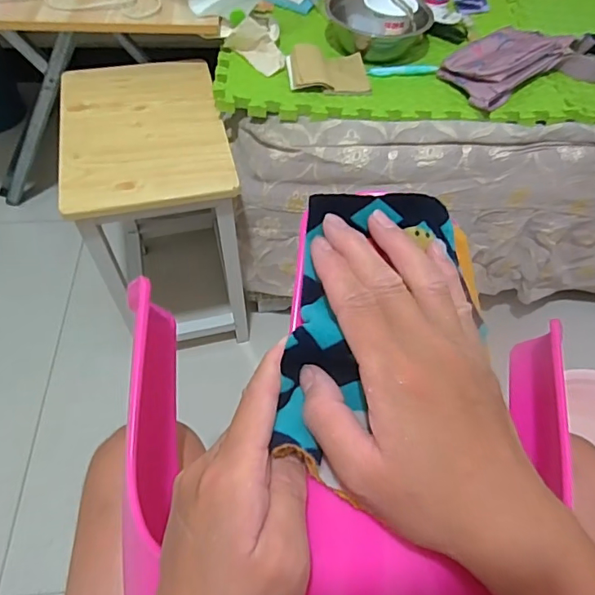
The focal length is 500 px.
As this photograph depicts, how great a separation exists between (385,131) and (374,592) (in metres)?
0.662

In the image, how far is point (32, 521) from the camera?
89.4 centimetres

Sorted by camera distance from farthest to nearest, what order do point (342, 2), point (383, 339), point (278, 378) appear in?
point (342, 2) > point (278, 378) > point (383, 339)

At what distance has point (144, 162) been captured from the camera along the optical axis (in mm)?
724

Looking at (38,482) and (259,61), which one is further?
(38,482)

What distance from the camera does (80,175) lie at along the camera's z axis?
2.285 ft

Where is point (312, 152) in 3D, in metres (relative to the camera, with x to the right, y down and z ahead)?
(0.024, -0.221, 0.754)

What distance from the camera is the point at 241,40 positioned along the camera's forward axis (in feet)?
2.729

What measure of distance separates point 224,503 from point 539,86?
90.5 centimetres

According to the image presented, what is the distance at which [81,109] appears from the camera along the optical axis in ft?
2.556

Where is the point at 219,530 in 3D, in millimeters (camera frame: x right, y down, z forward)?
(-29, 88, 190)

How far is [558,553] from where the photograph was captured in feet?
0.624

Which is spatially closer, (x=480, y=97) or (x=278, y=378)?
(x=278, y=378)

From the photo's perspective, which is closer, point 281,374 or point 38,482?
point 281,374

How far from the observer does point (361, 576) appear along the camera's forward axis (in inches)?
9.85

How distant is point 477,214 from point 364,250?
0.697 metres

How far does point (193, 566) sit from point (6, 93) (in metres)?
1.623

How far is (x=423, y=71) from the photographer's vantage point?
0.839 metres

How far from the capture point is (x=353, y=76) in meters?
0.823

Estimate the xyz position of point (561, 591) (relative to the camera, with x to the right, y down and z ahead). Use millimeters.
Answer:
(103, 114, 187)

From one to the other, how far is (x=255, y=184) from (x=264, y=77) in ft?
0.597

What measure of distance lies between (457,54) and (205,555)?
36.34 inches

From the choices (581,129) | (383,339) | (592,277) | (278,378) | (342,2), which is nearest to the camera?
(383,339)
